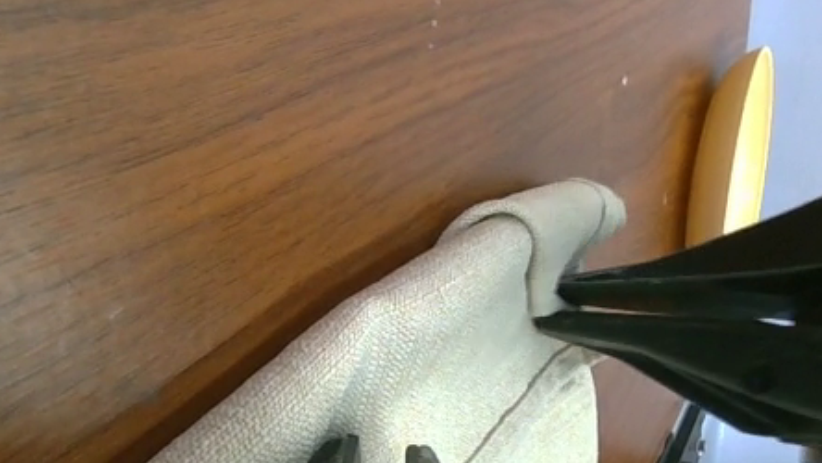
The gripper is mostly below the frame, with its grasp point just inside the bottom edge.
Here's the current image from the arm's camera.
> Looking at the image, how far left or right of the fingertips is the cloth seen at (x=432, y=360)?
Right 11 mm
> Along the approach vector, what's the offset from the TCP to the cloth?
29 mm
